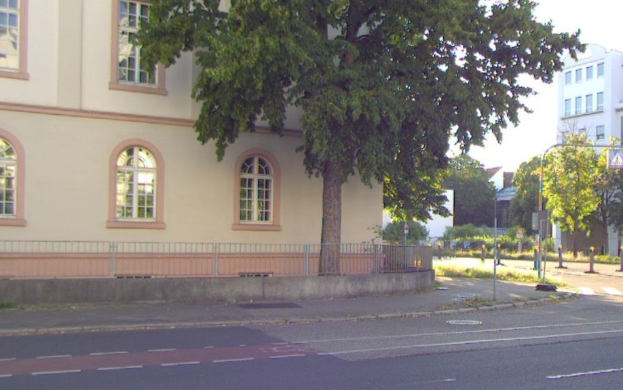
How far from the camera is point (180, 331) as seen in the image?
11936 millimetres

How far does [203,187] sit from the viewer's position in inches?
820

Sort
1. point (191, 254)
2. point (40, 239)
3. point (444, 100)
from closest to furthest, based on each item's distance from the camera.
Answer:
point (444, 100) < point (40, 239) < point (191, 254)

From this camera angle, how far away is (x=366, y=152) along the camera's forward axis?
16621 mm

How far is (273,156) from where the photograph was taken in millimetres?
21653

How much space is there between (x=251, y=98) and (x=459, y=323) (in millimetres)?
8689

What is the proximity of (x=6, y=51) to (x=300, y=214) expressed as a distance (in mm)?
9180

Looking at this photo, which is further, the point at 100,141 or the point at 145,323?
the point at 100,141

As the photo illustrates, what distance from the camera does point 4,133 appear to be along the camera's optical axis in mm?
19048

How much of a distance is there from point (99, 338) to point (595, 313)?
34.1ft

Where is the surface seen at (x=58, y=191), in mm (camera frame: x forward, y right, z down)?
(19428, -6786, -54)

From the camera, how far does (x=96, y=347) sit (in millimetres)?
10044

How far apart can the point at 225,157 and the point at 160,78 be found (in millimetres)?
2858

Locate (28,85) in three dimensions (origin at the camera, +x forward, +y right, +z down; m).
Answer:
(19.42, -7.48, -2.77)

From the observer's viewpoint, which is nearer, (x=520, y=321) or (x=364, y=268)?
(x=520, y=321)

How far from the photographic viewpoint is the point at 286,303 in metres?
15.6

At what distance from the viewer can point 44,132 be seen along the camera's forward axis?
19.4 m

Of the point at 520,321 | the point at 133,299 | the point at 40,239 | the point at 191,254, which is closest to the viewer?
the point at 520,321

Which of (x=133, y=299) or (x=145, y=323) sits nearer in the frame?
(x=145, y=323)

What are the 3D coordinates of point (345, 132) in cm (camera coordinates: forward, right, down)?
(1657, 88, -147)

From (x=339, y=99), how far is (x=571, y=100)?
65057 millimetres

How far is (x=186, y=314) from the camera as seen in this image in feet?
44.8

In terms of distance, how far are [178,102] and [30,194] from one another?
15.4 ft
